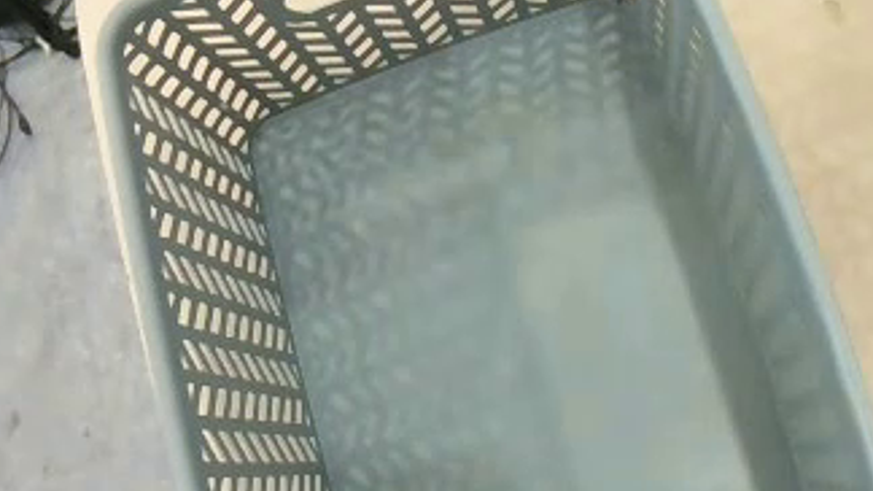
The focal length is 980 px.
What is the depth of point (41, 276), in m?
1.544
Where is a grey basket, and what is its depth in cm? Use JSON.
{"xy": [489, 311], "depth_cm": 43.2}
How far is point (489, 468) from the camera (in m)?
0.419
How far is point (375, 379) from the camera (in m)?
0.439
